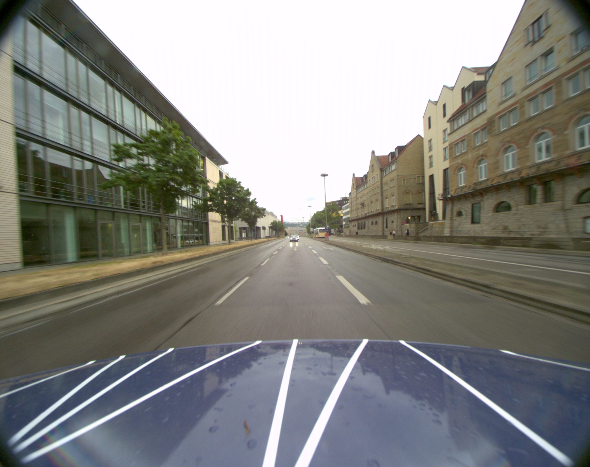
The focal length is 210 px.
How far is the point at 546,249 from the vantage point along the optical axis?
45.3ft

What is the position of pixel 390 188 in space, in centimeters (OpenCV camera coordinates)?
(2071, -1049, 4576)

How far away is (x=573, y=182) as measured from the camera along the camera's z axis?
15027mm

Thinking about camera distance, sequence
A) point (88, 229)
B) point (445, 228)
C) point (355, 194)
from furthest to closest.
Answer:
point (355, 194) → point (445, 228) → point (88, 229)

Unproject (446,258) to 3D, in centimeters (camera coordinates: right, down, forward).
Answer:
(896, 137, 1232)

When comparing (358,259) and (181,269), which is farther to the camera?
(358,259)

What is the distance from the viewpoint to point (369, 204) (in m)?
59.2

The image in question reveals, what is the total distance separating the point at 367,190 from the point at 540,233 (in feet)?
148

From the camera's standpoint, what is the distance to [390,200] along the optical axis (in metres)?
45.8

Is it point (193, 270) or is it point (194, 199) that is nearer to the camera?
point (193, 270)

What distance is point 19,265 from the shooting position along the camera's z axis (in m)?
11.0

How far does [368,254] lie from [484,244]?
42.0 ft

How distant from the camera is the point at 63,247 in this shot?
14.2 metres

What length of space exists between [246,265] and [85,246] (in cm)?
2196

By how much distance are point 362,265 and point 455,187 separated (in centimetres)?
2522

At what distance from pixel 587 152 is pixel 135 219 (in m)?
37.4

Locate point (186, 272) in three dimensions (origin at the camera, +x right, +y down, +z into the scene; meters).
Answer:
(-5.08, 1.69, 9.57)

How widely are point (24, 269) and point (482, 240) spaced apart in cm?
3275

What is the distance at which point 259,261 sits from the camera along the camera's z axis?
1317cm

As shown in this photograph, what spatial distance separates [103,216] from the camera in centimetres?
1774

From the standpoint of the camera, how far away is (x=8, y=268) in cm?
1056

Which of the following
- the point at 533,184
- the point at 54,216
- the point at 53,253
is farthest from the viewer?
the point at 533,184

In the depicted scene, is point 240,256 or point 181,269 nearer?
point 181,269
